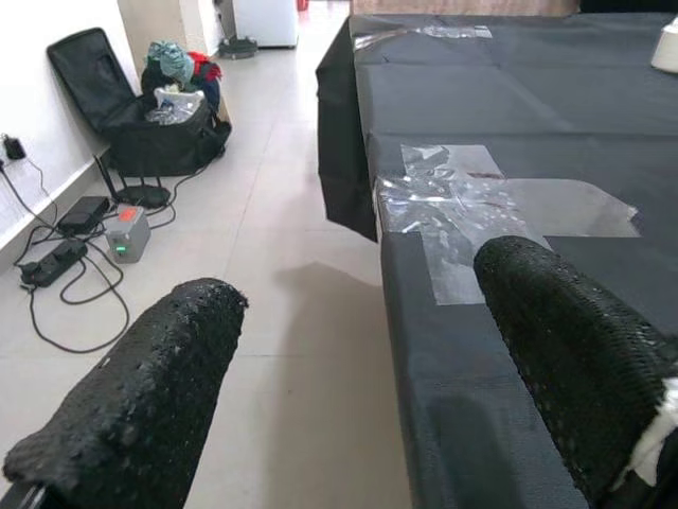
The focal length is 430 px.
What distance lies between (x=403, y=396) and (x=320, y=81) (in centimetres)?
81.6

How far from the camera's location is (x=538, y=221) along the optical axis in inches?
8.74

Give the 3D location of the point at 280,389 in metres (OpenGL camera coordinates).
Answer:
(-0.142, -0.315, -1.007)

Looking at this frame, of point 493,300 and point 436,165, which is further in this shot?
point 436,165

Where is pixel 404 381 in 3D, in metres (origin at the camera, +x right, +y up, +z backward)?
(0.021, -0.044, -0.149)

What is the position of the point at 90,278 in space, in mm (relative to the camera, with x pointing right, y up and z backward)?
(-770, -75, -1331)

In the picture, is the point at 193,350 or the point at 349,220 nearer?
the point at 193,350

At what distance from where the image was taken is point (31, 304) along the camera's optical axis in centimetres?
124.0

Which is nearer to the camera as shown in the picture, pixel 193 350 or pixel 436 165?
pixel 193 350

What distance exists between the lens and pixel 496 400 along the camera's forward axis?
0.446 feet

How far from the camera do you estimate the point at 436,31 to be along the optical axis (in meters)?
0.60

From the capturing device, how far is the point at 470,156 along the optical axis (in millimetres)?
288

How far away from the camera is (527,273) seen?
0.09 meters

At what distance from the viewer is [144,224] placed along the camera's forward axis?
1459 millimetres

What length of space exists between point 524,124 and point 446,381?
264 mm

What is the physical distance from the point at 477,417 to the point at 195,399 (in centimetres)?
9.0

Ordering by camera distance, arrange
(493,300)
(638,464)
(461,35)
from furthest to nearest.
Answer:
(461,35), (493,300), (638,464)

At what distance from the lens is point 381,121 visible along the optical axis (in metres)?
0.35

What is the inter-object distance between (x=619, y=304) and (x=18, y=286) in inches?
62.89

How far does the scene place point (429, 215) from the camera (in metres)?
0.23

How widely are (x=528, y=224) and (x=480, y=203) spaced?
29 mm

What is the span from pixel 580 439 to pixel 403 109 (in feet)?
1.11

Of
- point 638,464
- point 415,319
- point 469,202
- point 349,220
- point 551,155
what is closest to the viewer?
point 638,464
